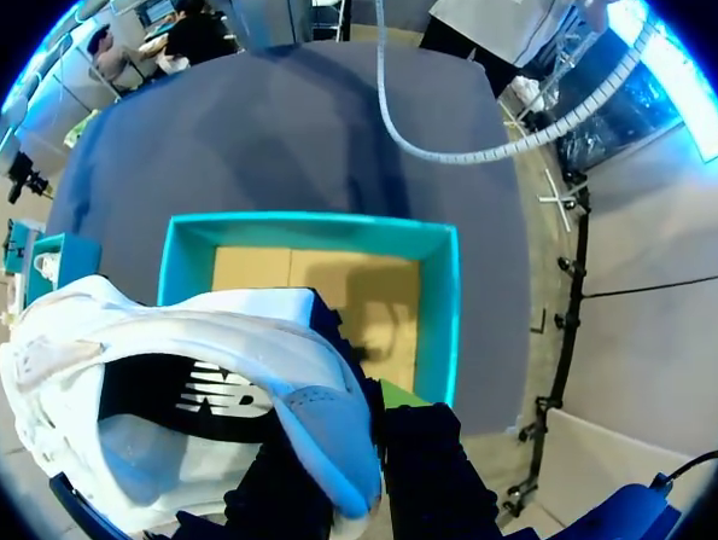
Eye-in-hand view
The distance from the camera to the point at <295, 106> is 0.47 metres.
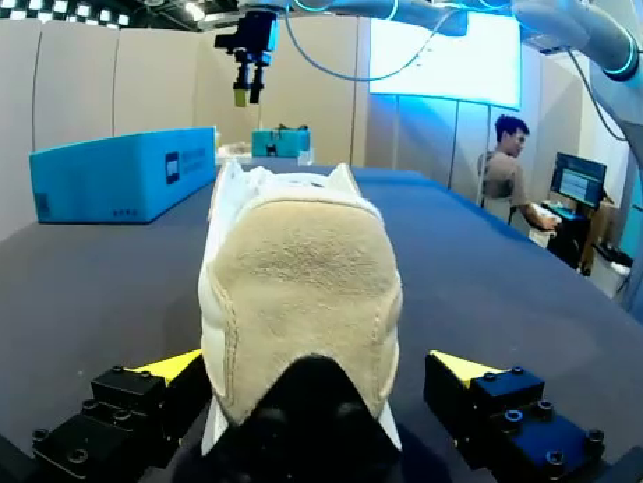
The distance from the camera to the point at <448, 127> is 1.99 metres.
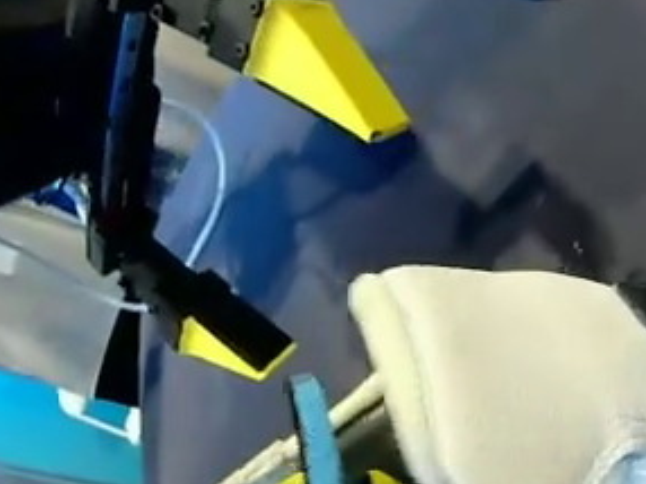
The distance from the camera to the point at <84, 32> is 0.13 metres.
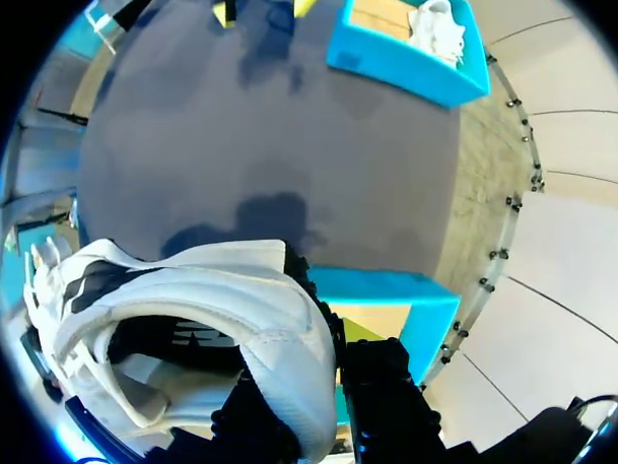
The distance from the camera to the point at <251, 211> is 0.38 metres.
